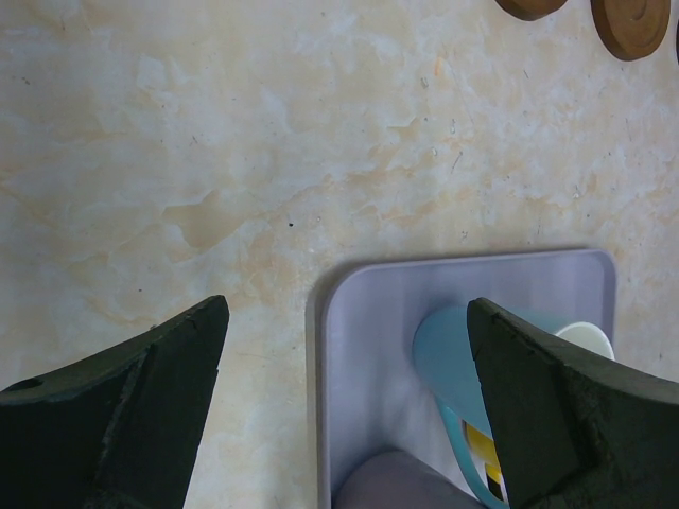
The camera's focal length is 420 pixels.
After a 1 cm push forward along its pointing axis, is the end effector still shy of the tray near (378, 408)? Write 1 for yes and 0 for no. 1
Is the tray near (378, 408) leftward or rightward of the gripper? Tell me briefly. The tray near (378, 408) lies to the gripper's right.
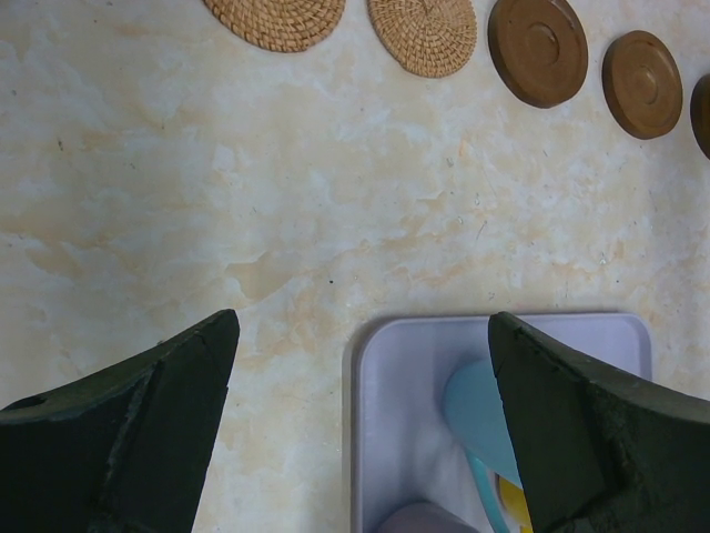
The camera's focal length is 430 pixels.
After a 50 cm push forward along its pointing axis, is the end effector still shy of the woven coaster near (427, 33)? Write 1 for yes and 0 for no. 0
Is the woven coaster near (427, 33) leftward or rightward of the gripper? Tell me briefly. The woven coaster near (427, 33) lies to the gripper's right.
